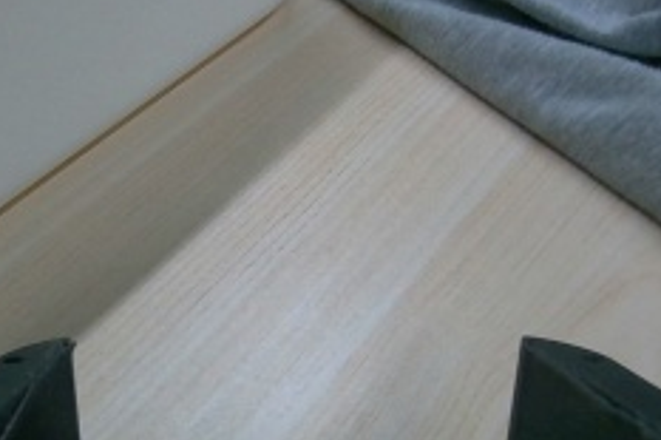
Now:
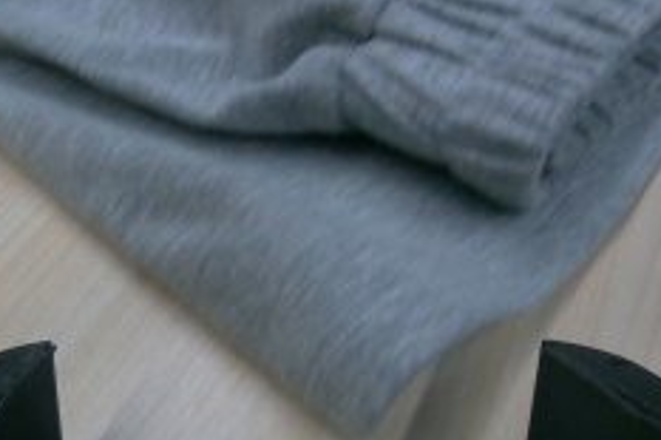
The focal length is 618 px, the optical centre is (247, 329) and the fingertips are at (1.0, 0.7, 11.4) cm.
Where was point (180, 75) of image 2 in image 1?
[576, 4]
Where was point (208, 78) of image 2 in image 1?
[596, 9]
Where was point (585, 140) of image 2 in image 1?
out of view
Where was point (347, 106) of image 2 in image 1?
out of view
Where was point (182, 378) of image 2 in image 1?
[579, 210]
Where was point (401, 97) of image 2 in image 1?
out of view
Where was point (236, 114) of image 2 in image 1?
[628, 34]
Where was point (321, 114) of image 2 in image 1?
out of view
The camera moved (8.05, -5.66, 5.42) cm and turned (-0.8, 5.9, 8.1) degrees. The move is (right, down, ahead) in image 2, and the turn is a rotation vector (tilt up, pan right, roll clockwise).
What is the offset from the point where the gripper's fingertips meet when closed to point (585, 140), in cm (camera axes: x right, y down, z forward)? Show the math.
Match in image 1: out of view, so can't triangulate
Depth ~ 14.7 cm
Right of the camera = (x - centre x) * depth / focal length = (585 - 247) * 14.7 / 618 = 8.0 cm
Down from the camera = (y - centre y) * depth / focal length = (140 - 329) * 14.7 / 618 = -4.5 cm
Offset = (right, down, depth) - fingertips = (8.0, -4.5, 14.7) - (1.0, 0.7, 11.4) = (7.0, -5.2, 3.3) cm
Would the fingertips close on that exact spot? no
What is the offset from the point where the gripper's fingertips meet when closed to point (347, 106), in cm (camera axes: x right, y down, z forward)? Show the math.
Match in image 1: out of view, so can't triangulate
Depth ~ 14.1 cm
Right of the camera = (x - centre x) * depth / focal length = (347 - 247) * 14.1 / 618 = 2.3 cm
Down from the camera = (y - centre y) * depth / focal length = (106 - 329) * 14.1 / 618 = -5.1 cm
Offset = (right, down, depth) - fingertips = (2.3, -5.1, 14.1) - (1.0, 0.7, 11.4) = (1.3, -5.8, 2.7) cm
Would the fingertips close on that exact spot? no
